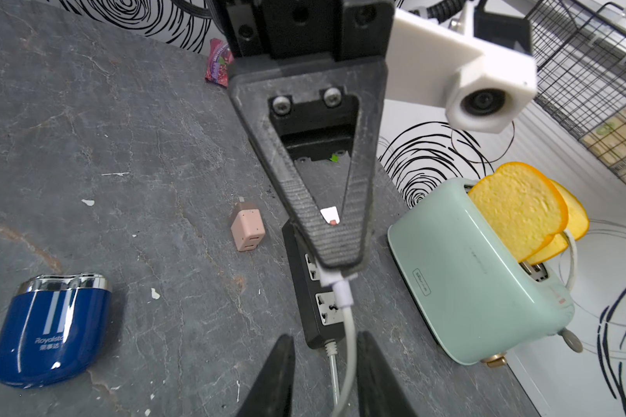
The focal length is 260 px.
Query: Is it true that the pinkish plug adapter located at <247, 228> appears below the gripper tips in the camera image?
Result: no
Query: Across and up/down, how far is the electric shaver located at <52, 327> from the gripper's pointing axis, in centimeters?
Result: 19.2 to the left and 7.0 down
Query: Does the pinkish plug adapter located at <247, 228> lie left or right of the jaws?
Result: left
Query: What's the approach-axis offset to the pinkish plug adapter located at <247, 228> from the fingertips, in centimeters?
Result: 19.4
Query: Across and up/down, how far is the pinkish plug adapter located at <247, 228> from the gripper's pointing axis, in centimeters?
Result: 9.3 to the left and 8.0 down
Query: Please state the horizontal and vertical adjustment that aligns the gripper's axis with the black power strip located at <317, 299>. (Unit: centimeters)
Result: 1.1 to the left and 15.3 down
